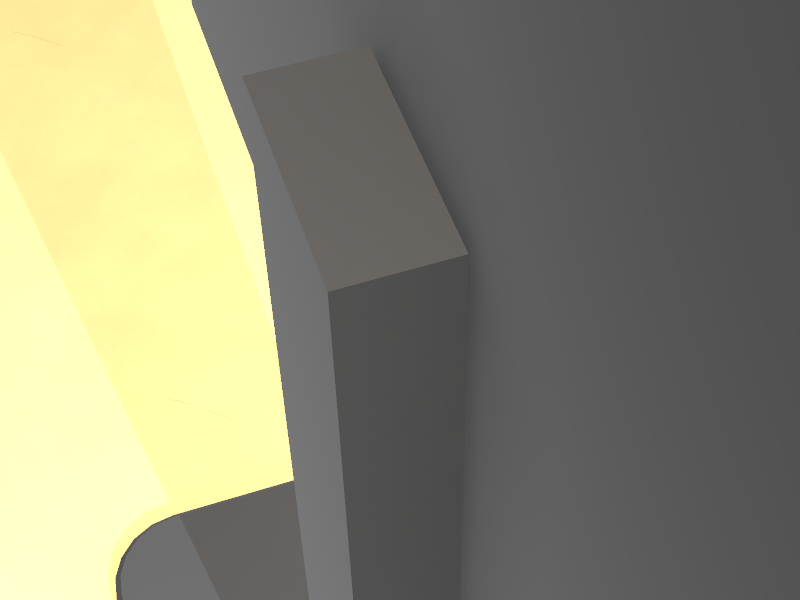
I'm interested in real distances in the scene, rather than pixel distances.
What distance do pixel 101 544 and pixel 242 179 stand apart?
177mm

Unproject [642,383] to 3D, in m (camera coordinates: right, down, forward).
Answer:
(0.031, 0.011, 0.207)

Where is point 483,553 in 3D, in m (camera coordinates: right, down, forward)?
(0.017, 0.053, 0.335)

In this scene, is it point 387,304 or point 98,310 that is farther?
point 98,310

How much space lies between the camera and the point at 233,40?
1.654 feet

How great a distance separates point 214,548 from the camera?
546 mm

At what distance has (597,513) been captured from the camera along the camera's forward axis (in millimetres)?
243

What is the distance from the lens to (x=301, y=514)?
415 mm

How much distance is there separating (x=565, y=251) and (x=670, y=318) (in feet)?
0.117

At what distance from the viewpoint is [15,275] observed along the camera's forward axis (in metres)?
0.636

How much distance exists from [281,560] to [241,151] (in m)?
0.203

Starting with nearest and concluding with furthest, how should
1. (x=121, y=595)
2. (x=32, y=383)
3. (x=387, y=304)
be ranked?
(x=387, y=304), (x=121, y=595), (x=32, y=383)

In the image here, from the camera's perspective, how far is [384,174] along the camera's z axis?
0.284 meters

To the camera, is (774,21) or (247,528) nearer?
(774,21)

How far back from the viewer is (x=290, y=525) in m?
0.551

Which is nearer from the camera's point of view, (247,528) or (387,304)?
(387,304)

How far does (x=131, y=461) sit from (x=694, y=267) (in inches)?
16.80

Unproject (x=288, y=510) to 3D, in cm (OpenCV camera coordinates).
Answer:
(-3.9, 7.3, 55.5)

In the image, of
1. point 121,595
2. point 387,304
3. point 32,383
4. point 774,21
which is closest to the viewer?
point 774,21

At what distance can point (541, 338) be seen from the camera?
0.812 ft

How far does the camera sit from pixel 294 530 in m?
0.550

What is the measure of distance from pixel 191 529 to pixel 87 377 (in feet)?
0.283

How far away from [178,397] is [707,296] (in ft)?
1.437
